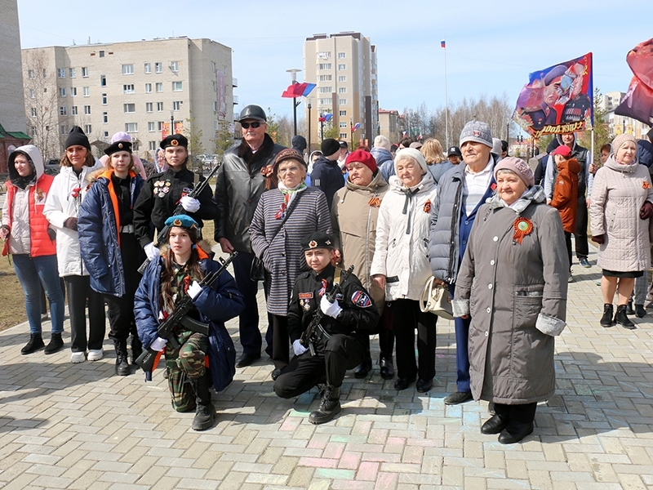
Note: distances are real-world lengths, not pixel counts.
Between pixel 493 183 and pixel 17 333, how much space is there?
5.70 meters

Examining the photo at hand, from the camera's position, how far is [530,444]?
4016mm

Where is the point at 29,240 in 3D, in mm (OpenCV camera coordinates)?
(-3042, -46, 6375)

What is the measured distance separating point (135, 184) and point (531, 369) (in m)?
3.90

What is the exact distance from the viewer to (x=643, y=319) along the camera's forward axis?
273 inches

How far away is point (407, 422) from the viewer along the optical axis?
442cm

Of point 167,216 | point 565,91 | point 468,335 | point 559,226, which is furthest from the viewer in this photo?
point 565,91

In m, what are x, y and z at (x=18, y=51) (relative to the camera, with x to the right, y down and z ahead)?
(-27.82, -17.50, 56.12)

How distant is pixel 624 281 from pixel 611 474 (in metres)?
3.59

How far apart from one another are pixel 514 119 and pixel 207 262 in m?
8.94

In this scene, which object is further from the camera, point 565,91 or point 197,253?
point 565,91

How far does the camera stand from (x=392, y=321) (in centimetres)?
530

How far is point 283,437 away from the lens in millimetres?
4258

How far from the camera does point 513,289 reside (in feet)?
12.9

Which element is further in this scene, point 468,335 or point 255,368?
point 255,368

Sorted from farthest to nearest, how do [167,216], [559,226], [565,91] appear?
[565,91] → [167,216] → [559,226]

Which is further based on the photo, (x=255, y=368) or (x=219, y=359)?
(x=255, y=368)

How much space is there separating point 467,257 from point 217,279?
1934 mm

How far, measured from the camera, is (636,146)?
21.7ft

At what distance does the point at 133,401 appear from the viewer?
5.06m

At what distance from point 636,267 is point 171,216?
15.6ft

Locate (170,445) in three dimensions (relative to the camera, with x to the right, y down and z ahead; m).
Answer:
(-1.06, 1.36, 4.21)

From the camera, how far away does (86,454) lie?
4.12m
